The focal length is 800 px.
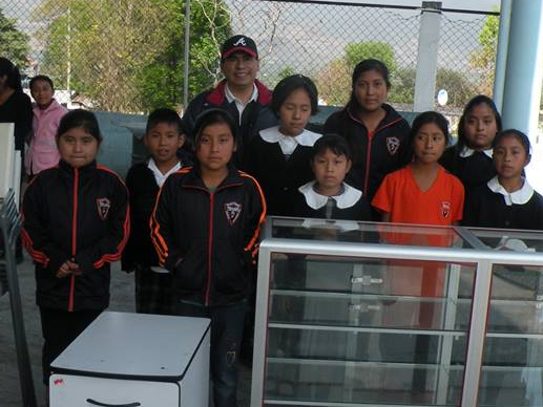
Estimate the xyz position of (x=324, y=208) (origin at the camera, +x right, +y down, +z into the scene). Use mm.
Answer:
(241, 21, 3640)

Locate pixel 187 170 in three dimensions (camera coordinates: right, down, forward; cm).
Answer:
(-35, -14, 335)

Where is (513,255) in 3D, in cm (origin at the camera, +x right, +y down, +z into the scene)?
(91, 20, 295)

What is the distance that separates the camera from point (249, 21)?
39.7 feet

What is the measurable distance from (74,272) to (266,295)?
3.12ft

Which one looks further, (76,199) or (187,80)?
(187,80)

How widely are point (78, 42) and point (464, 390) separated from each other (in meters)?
11.2

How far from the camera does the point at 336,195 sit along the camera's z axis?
11.9 feet

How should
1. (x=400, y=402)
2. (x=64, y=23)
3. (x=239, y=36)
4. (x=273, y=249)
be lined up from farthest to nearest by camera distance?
(x=64, y=23) > (x=239, y=36) > (x=400, y=402) > (x=273, y=249)

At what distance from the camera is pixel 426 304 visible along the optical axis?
332 cm

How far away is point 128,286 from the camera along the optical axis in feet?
19.9

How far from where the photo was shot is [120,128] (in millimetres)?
10022

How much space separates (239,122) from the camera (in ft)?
14.6

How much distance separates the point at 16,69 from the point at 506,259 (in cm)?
443

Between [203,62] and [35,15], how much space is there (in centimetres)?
255

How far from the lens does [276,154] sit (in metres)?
4.08

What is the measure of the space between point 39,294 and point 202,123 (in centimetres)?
105

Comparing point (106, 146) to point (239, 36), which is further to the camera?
point (106, 146)

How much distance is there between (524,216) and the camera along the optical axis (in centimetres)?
372

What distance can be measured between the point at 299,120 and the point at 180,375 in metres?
1.71

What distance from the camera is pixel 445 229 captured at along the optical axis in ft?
11.0

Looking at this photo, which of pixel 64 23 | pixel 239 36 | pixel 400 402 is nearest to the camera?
pixel 400 402

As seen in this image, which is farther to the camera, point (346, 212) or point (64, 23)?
point (64, 23)
